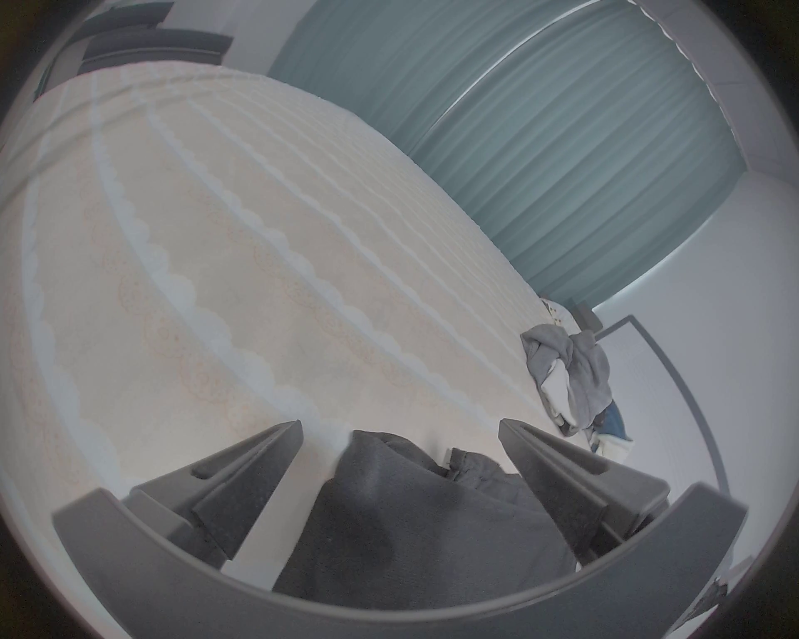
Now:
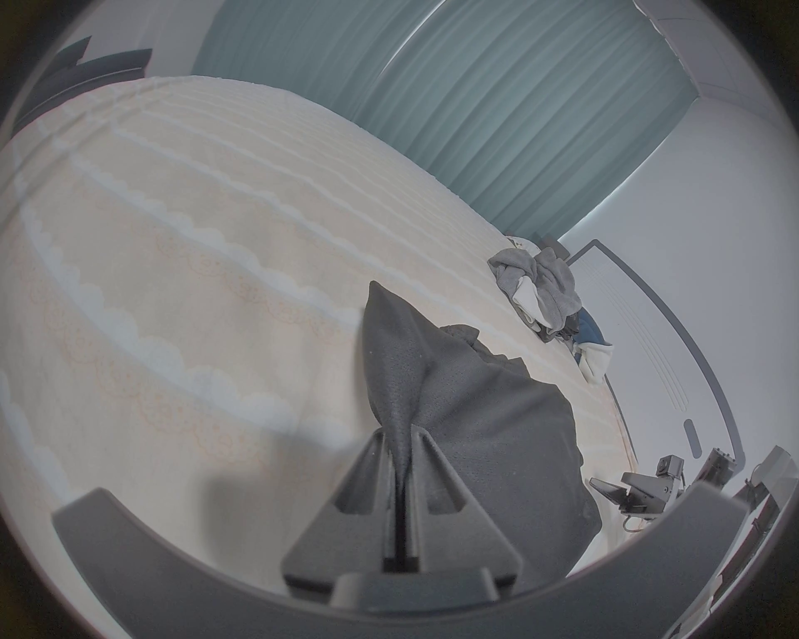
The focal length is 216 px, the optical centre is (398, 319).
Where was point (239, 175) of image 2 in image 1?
[255, 204]
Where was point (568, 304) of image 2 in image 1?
[599, 401]
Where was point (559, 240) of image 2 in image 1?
[594, 309]
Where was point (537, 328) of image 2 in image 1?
[560, 422]
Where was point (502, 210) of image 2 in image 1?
[542, 269]
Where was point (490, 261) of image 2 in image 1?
[523, 336]
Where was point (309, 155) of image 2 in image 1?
[350, 189]
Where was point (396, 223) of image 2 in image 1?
[429, 287]
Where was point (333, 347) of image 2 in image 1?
[304, 477]
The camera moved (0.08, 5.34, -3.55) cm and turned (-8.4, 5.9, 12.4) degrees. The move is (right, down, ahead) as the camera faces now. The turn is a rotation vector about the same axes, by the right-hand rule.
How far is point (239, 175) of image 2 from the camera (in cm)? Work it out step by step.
In image 1: (255, 204)
Lens distortion: too large to triangulate
Depth ≈ 15.6 cm
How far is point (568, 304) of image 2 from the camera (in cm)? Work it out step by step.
In image 1: (599, 401)
Lens distortion: too large to triangulate
Depth ≈ 35.2 cm
